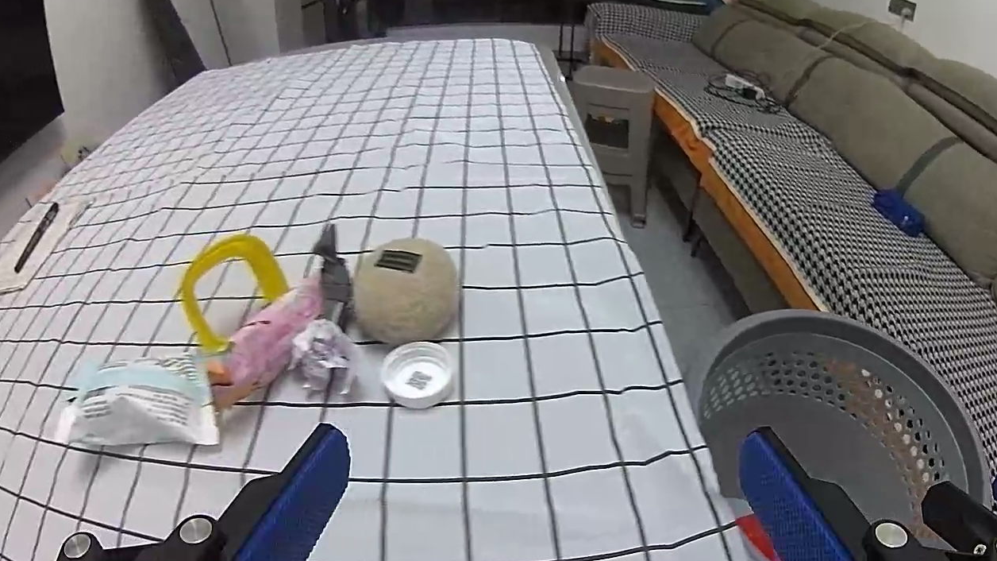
(1) If someone pokes the right side of the white packet at pixel (136,400) from the camera's perspective, does it slide farther or closer with respect to the beige fluffy ball?
Solution: farther
(2) To push the white packet at pixel (136,400) away from the beige fluffy ball, should I put my hand on the left or right side of the white packet at pixel (136,400), as seen from the camera?
Solution: right
(3) For a loop over y counting down from height-1 in top-left-origin pixel coordinates, which is reached first, the beige fluffy ball or the white packet at pixel (136,400)?
Solution: the white packet
